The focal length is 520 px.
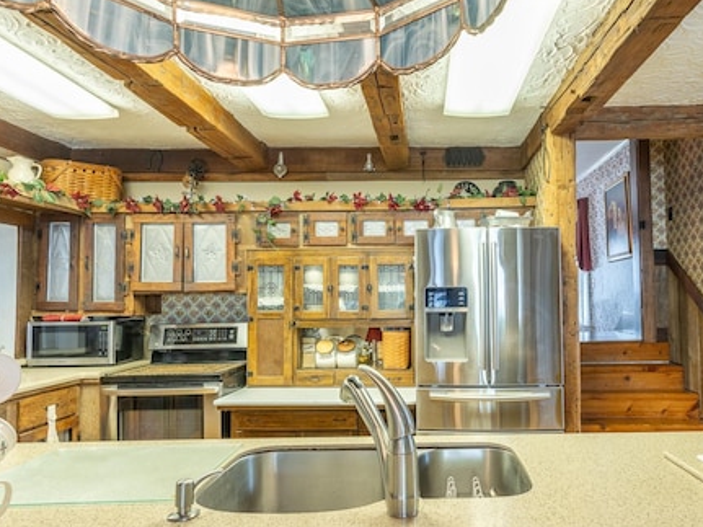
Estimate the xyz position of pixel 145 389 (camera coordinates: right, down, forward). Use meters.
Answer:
(-1.24, 0.77, 3.28)

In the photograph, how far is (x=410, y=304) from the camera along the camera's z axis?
11.4ft

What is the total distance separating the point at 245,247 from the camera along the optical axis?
374cm

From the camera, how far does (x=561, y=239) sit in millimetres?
3007

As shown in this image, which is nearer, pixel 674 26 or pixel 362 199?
pixel 674 26

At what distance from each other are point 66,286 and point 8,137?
3.34ft

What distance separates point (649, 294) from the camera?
4.06 metres

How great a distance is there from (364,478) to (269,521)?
587 millimetres

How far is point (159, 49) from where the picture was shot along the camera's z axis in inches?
44.3

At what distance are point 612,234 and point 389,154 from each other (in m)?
2.96

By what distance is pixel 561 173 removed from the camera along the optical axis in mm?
3021

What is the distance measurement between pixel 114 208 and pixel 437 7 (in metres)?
3.28

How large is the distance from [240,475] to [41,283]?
121 inches

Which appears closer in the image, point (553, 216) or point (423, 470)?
point (423, 470)

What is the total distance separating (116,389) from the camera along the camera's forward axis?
3.29 m

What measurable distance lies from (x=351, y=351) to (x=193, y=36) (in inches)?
105

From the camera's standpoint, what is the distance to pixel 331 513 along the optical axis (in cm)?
103

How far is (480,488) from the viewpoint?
1456 mm

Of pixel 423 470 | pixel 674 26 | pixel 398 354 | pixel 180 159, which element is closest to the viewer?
pixel 423 470

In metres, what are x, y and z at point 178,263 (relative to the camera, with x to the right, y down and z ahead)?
(-1.20, 0.01, 3.80)

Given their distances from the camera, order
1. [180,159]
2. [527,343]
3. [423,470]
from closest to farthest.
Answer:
[423,470] < [527,343] < [180,159]

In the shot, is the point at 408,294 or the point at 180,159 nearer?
the point at 408,294

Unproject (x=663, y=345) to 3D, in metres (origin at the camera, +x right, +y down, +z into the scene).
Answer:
(2.50, 0.65, 3.93)
